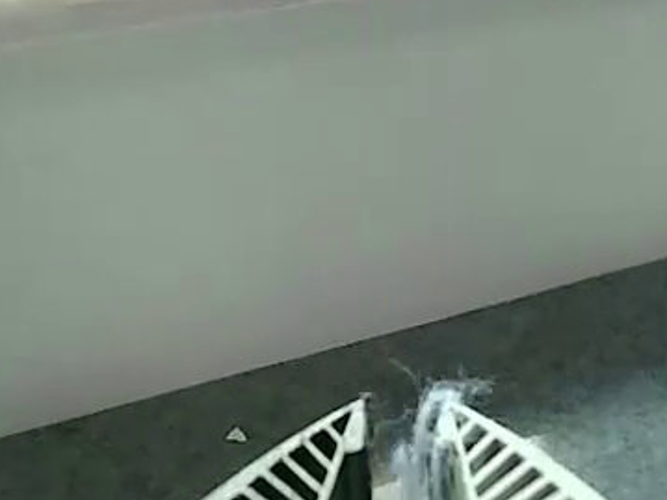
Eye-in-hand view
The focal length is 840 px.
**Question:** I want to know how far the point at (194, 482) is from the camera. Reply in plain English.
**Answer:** From the viewpoint of this photo, the point at (194, 482) is 46.1 cm away.

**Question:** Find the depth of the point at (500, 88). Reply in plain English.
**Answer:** Looking through the camera, the point at (500, 88) is about 43.0 cm away.

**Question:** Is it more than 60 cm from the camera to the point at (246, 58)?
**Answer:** Nope.

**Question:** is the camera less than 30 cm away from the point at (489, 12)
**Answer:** Nope.

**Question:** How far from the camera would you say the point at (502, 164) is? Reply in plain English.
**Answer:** Along the camera's viewing axis, the point at (502, 164) is 46.7 cm out.

